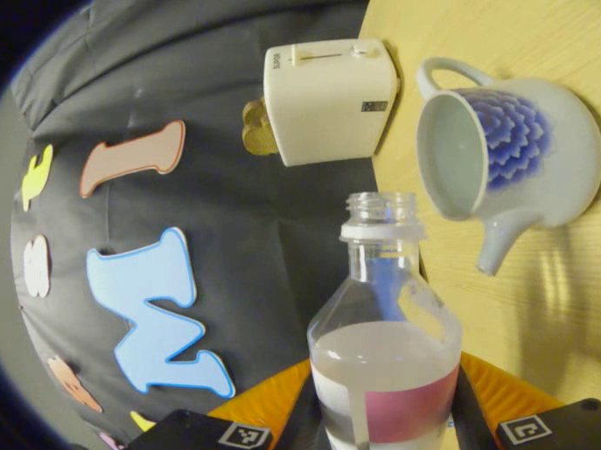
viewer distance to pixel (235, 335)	49 centimeters
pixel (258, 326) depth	49 centimeters
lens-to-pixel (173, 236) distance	52 centimeters
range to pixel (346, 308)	10 centimeters
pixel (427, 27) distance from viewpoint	19 centimeters
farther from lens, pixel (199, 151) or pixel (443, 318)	pixel (199, 151)
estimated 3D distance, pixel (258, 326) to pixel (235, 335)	5 centimeters
